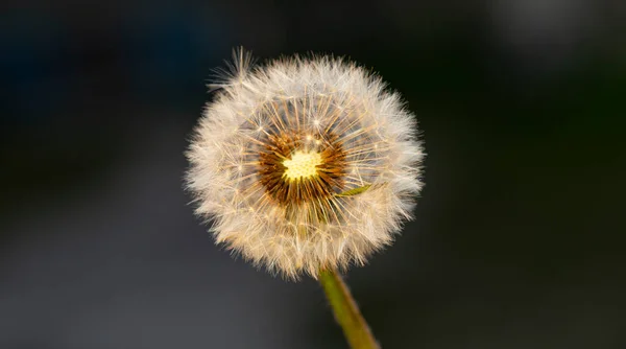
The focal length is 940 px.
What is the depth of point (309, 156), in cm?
17.4
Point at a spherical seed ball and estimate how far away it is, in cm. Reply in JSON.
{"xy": [305, 164], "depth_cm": 17.3}
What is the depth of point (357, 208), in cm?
18.1
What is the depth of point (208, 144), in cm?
19.0
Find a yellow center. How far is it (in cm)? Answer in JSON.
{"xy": [302, 165], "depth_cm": 17.3}
